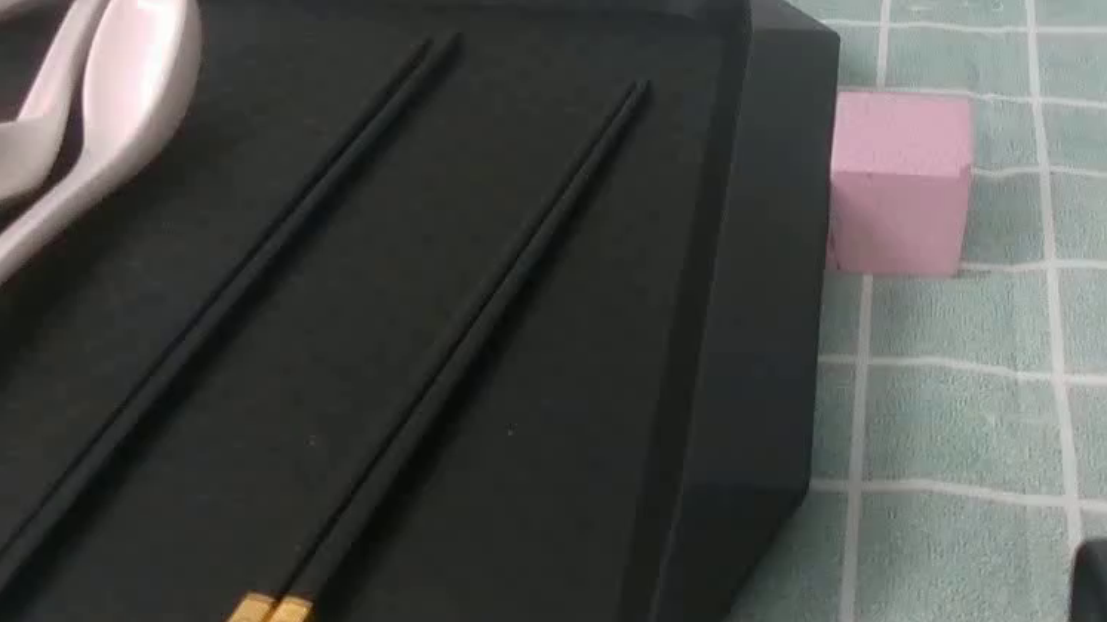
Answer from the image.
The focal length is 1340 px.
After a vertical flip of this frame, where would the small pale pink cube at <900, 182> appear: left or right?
right
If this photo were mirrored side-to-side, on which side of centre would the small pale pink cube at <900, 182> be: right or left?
left
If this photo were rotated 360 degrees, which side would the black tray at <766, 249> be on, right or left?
right
